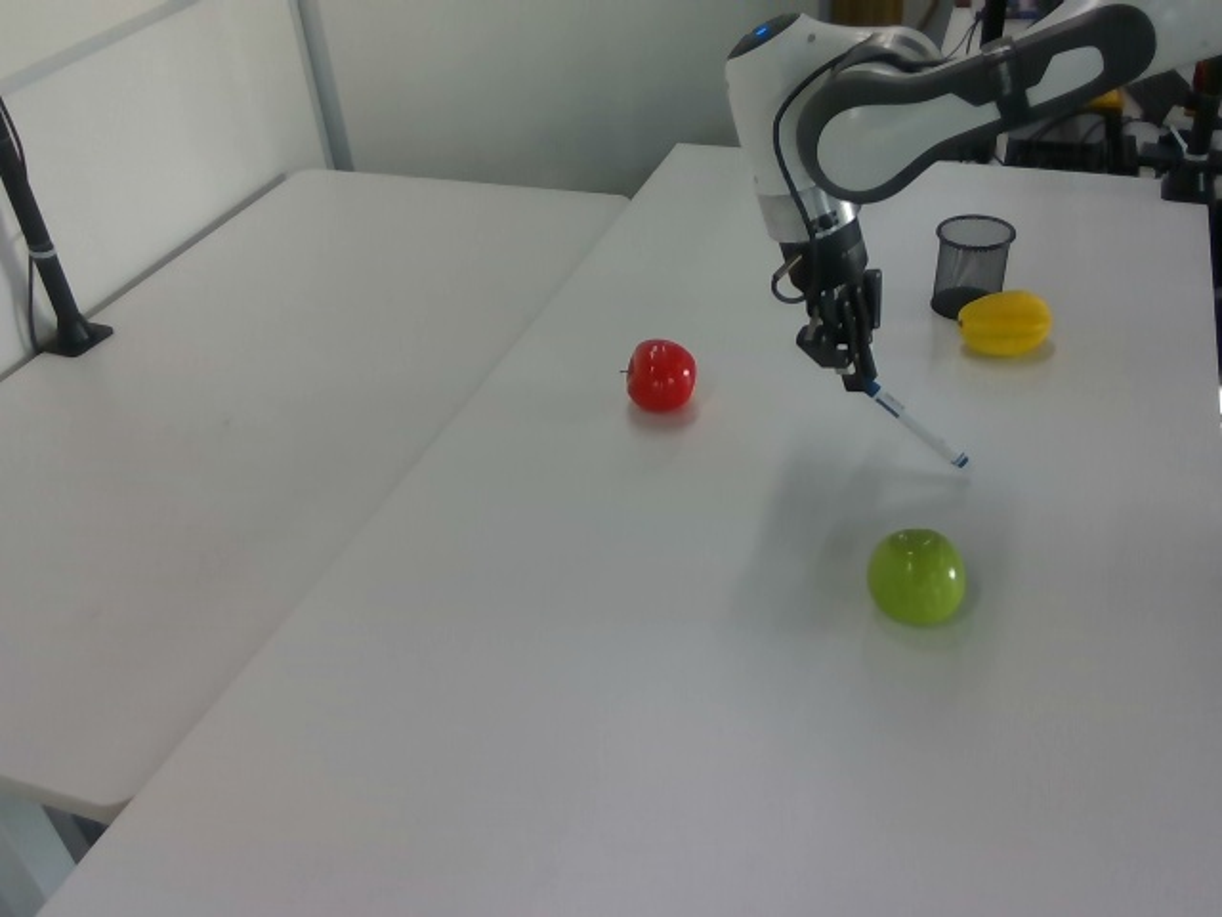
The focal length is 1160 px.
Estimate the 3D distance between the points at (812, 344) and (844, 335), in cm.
4.5
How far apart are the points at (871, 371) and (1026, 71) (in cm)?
37.8
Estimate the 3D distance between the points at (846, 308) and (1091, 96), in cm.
30.6
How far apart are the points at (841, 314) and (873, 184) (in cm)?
21.2
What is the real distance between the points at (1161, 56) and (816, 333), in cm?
36.4
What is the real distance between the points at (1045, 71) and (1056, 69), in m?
0.008
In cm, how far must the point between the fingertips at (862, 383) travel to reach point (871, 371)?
1.5
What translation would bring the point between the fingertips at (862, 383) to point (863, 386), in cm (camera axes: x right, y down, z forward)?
-0.2, 0.5, -1.9
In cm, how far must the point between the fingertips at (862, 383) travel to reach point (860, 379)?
2.4
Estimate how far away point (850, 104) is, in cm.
87.2
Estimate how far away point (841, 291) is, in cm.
109.4
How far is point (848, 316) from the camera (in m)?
1.095
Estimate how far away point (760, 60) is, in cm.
95.7
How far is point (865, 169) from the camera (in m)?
0.887
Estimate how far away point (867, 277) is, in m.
1.141
